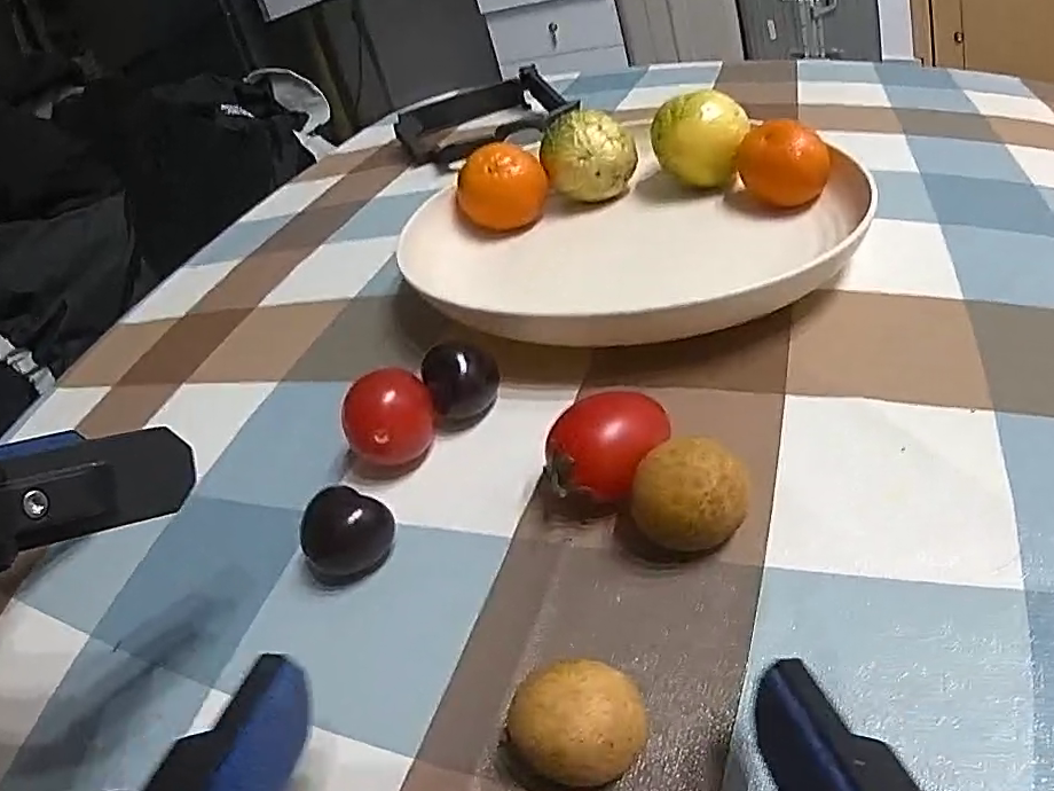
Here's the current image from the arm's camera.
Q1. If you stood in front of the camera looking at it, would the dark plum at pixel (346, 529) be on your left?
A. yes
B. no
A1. B

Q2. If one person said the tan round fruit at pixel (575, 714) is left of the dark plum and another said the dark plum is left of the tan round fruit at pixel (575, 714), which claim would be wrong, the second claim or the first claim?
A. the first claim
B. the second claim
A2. A

